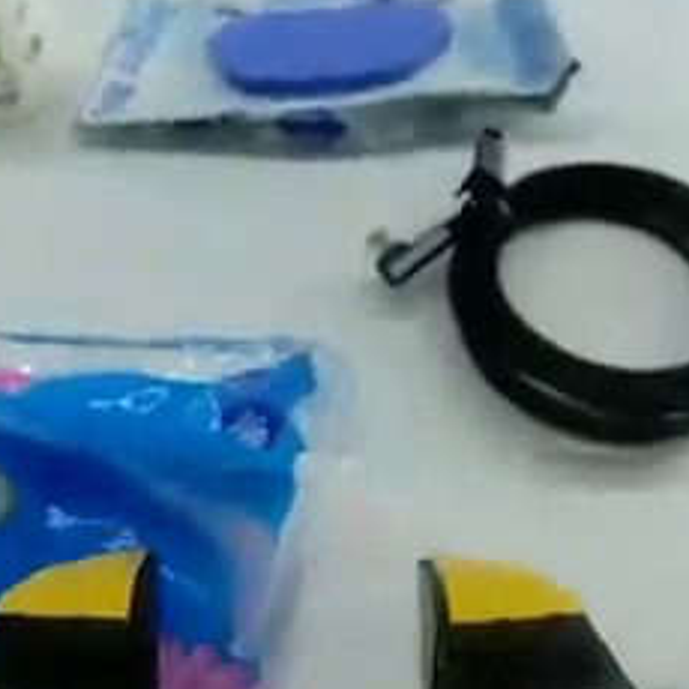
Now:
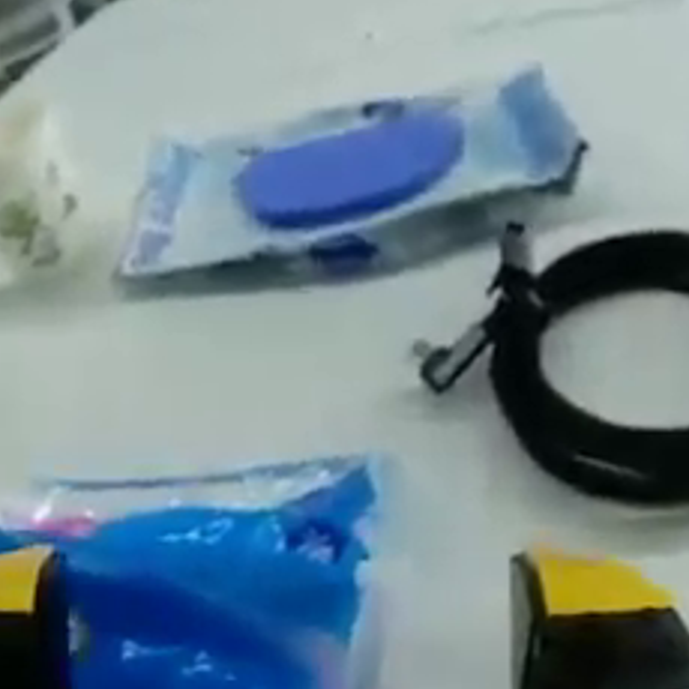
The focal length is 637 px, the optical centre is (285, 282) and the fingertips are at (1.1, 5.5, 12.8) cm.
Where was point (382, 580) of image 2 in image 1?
[317, 475]
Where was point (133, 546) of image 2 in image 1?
[69, 414]
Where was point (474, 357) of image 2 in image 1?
[434, 257]
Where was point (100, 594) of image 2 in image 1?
[28, 455]
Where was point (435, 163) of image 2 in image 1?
[420, 54]
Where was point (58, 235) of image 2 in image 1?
[19, 76]
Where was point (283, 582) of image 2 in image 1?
[216, 464]
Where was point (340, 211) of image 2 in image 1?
[314, 86]
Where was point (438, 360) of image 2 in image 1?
[397, 254]
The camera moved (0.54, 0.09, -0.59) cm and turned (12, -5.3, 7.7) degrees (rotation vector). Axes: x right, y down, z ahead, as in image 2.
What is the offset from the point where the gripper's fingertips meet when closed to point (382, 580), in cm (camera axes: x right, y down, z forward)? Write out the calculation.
Same point in image 1: (317, 475)
Lens distortion: too large to triangulate
Depth ~ 14.9 cm
Right of the camera ~ 2.5 cm
Down from the camera ~ 7.6 cm
From the fingertips = (right, down, depth) - fingertips = (2.5, 7.6, 14.9) - (1.1, 5.5, 12.8) = (1.4, 2.1, 2.1) cm
Would the fingertips close on that exact spot? no
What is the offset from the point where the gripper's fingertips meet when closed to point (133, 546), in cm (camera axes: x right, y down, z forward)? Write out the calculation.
Same point in image 1: (69, 414)
Lens distortion: too large to triangulate
Depth ~ 15.6 cm
Right of the camera ~ -4.1 cm
Down from the camera ~ 7.1 cm
From the fingertips = (right, down, depth) - fingertips = (-4.1, 7.1, 15.6) - (1.1, 5.5, 12.8) = (-5.2, 1.6, 2.8) cm
Would the fingertips close on that exact spot? no
